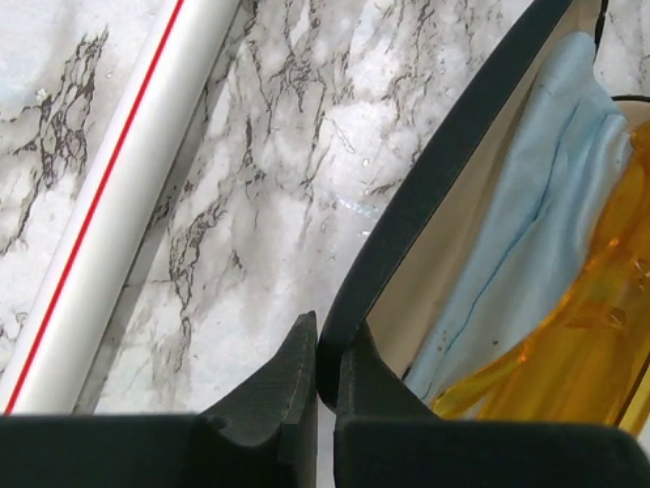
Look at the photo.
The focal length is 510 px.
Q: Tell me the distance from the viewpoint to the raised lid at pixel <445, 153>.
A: 12.6 cm.
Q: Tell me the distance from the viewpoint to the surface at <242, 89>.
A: 21.5 cm.
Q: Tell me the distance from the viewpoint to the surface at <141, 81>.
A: 18.8 cm.
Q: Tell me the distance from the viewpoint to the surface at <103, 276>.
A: 18.6 cm.
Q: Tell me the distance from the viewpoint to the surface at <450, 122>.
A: 13.0 cm.
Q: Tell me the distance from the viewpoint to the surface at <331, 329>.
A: 11.6 cm.
